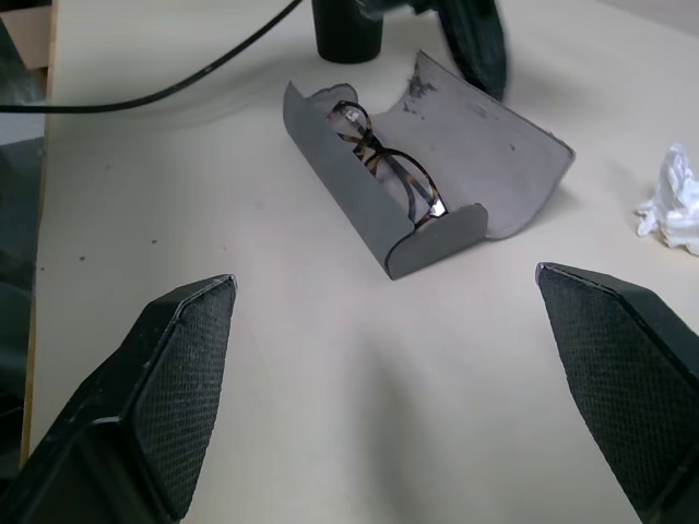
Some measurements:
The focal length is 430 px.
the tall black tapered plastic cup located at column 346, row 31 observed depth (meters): 0.362
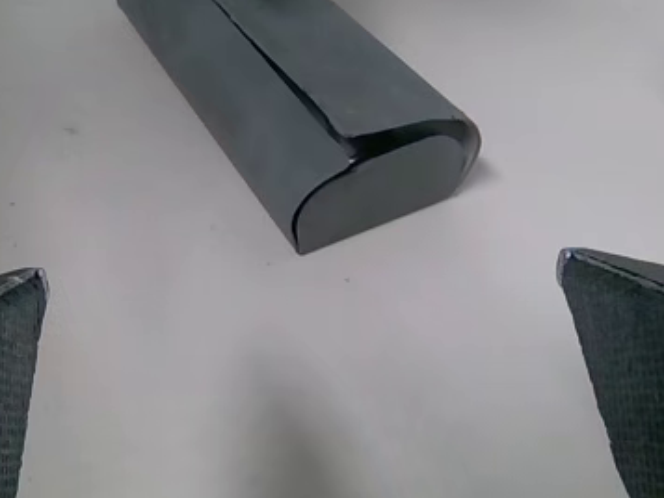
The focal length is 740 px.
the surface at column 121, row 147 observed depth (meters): 0.239
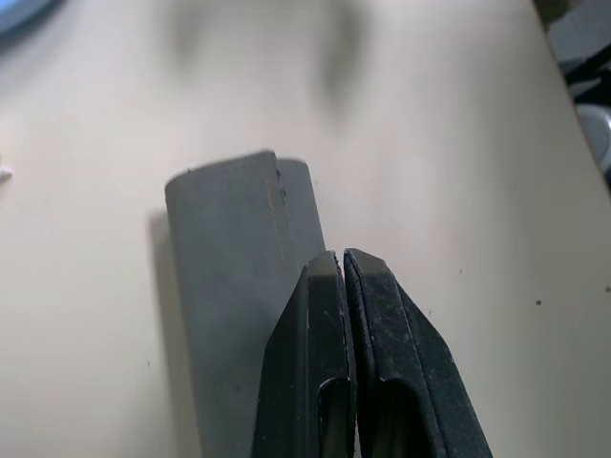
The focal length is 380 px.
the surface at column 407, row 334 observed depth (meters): 0.065
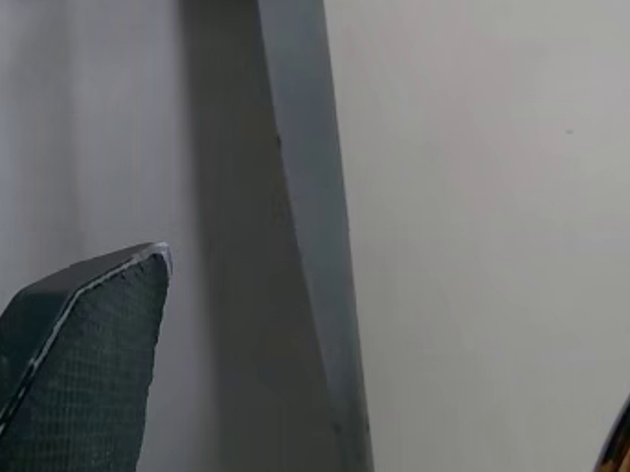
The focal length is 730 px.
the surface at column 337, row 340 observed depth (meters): 0.136
